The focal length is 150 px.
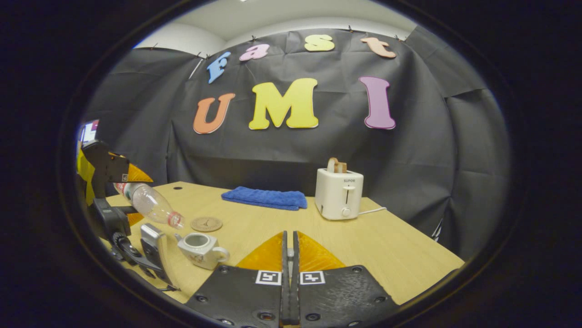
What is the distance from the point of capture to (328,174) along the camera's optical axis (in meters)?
0.427

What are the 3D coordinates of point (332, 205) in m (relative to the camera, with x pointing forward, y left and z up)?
(0.412, -0.120, -0.128)

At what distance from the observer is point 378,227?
338 millimetres

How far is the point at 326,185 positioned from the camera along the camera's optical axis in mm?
432

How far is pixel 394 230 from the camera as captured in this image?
0.300 m

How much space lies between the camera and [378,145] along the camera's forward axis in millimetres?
552

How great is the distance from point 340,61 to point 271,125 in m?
0.581

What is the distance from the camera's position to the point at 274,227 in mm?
372

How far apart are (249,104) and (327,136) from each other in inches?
18.65

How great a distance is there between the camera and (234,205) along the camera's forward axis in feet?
1.666

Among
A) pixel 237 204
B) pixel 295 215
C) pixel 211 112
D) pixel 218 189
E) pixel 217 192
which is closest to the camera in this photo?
pixel 295 215

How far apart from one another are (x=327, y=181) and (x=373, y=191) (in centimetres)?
32.5

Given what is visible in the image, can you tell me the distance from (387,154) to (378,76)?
1.519 ft

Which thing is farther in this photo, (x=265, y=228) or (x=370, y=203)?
(x=370, y=203)

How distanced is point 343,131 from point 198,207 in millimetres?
681

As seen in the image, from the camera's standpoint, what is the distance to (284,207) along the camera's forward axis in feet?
1.691

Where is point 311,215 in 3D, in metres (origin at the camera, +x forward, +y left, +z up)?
(0.467, -0.064, -0.183)

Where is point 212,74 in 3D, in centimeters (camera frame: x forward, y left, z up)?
(79.6, 64.0, 84.8)

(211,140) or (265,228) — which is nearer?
(265,228)

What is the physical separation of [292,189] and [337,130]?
1.230 ft

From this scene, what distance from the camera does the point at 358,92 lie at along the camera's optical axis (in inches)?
21.40

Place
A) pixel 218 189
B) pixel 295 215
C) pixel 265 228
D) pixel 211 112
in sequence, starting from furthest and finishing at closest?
pixel 211 112, pixel 218 189, pixel 295 215, pixel 265 228

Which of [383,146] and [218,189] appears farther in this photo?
[218,189]
